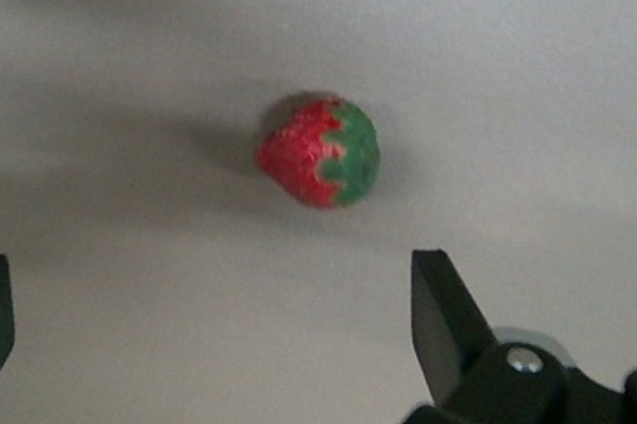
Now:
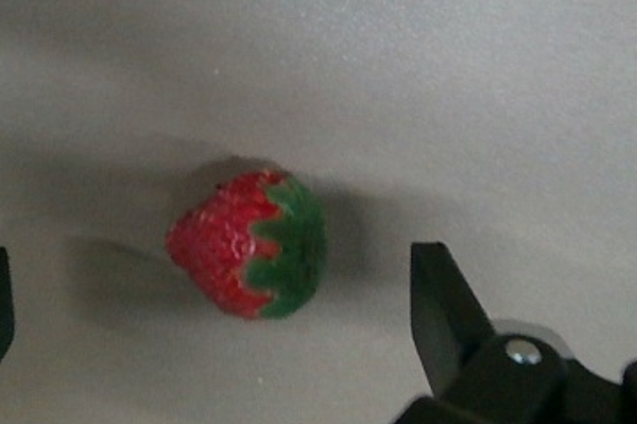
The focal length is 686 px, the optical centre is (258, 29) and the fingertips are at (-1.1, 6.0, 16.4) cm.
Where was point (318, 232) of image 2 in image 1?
[373, 144]
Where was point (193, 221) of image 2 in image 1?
[276, 137]
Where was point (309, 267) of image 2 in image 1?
[367, 168]
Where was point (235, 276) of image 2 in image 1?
[312, 173]
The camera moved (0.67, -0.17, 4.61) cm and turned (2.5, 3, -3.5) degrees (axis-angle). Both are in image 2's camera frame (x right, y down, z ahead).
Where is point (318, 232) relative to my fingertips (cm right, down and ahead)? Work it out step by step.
In image 1: (373, 144)
Lens distortion: small
Corrected for the turn = (373, 144) rotated by (-2.5, -3, 3.5) degrees = (329, 180)
Disparity in y = 180 − 232 = -52 px
Pixels from centre = 180 − 29 = 151 px
Depth = (focal length × move down − pixels from centre × move ahead) / disparity = (686 × (-0.17) − 151 × 4.61) / (-52) = (-116.62 − 696.11) / (-52) = -812.73 / (-52) = 15.6 cm
Right of the camera = (x − centre x) × depth / focal length = (318 − 258) × 15.6 / 686 = 1.4 cm
Down from the camera = (y − centre y) × depth / focal length = (232 − 29) × 15.6 / 686 = 4.6 cm
From the fingertips = (right, down, depth) − fingertips = (1.4, 4.6, 15.6) − (-1.1, 6.0, 16.4) = (2.5, -1.4, -0.8) cm
Is that point where the fingertips would close? maybe
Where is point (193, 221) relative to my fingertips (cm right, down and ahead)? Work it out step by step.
In image 1: (276, 137)
Lens distortion: small
Corrected for the turn = (276, 137) rotated by (-2.5, -3, 3.5) degrees = (232, 168)
Disparity in y = 168 − 221 = -53 px
Pixels from centre = 168 − 29 = 139 px
Depth = (focal length × move down − pixels from centre × move ahead) / disparity = (686 × (-0.17) − 139 × 4.61) / (-53) = (-116.62 − 640.79) / (-53) = -757.41 / (-53) = 14.3 cm
Right of the camera = (x − centre x) × depth / focal length = (193 − 258) × 14.3 / 686 = -1.4 cm
Down from the camera = (y − centre y) × depth / focal length = (221 − 29) × 14.3 / 686 = 4.0 cm
From the fingertips = (right, down, depth) − fingertips = (-1.4, 4.0, 14.3) − (-1.1, 6.0, 16.4) = (-0.3, -2.0, -2.1) cm
Is that point where the fingertips would close? no
